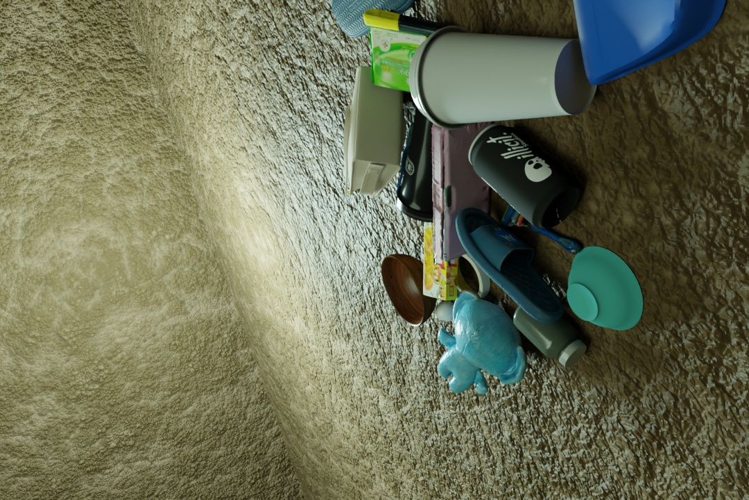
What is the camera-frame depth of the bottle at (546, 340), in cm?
94.0
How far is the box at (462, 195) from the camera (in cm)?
95.8
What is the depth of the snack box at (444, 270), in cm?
110.6
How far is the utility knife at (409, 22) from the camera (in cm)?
90.9
